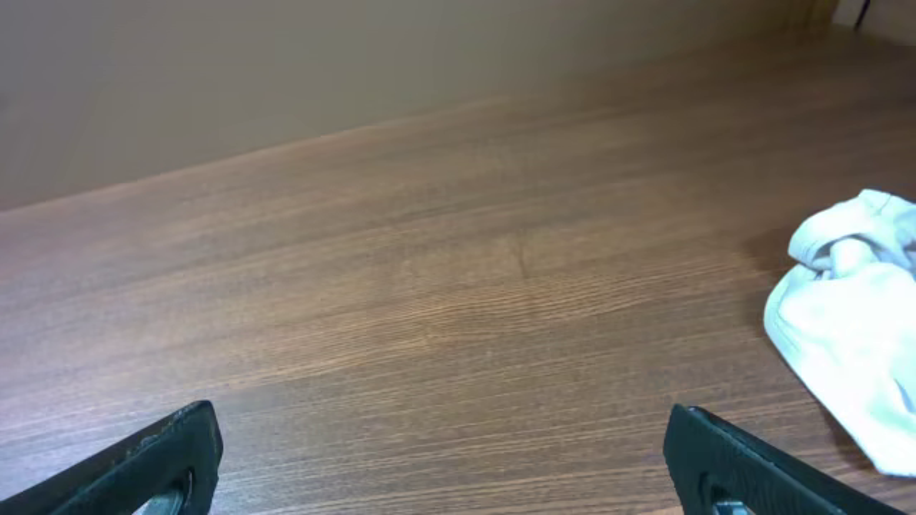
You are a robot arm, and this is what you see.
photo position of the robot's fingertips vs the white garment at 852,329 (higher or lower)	Lower.
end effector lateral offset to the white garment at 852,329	Right 21 cm.
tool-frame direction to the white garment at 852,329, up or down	Down.
